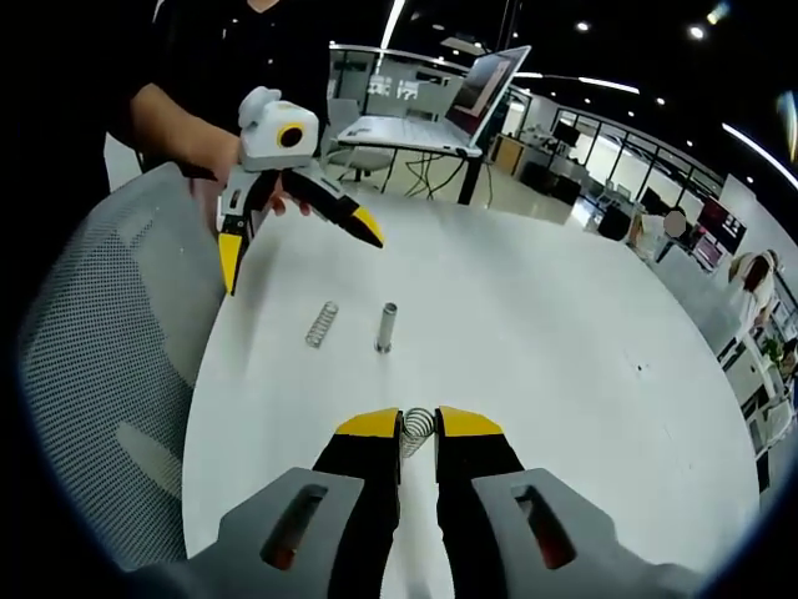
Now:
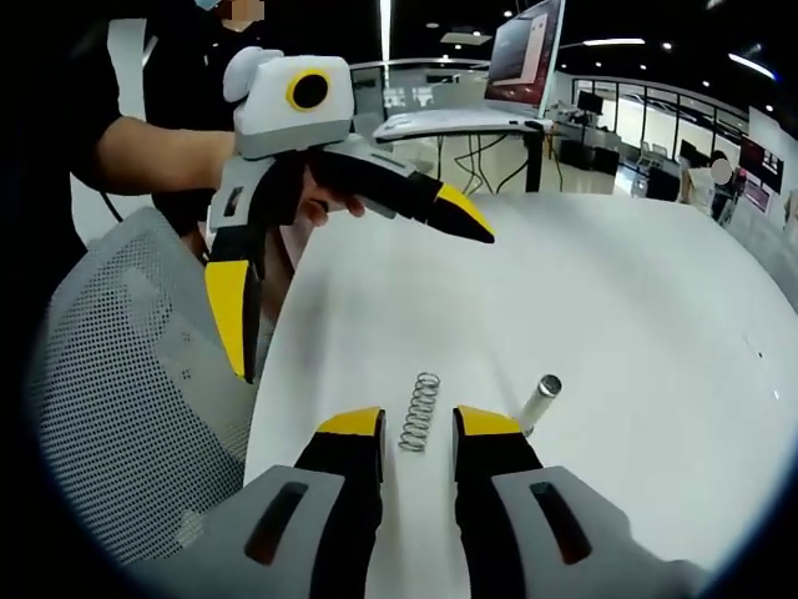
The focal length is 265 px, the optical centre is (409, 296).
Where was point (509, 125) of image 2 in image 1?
[443, 149]
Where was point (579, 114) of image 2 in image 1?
[552, 141]
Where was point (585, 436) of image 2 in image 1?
[428, 363]
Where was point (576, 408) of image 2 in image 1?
[426, 345]
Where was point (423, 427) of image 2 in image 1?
[323, 333]
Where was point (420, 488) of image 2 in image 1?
[315, 367]
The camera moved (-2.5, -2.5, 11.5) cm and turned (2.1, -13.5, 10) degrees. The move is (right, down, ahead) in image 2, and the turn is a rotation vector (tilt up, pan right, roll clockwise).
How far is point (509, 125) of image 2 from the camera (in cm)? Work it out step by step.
Same point in image 1: (443, 149)
Lens distortion: too large to triangulate
Depth by eye ≈ 29.3 cm
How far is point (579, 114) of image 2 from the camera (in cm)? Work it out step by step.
Same point in image 1: (552, 141)
Lens distortion: too large to triangulate
Depth by eye ≈ 314.6 cm
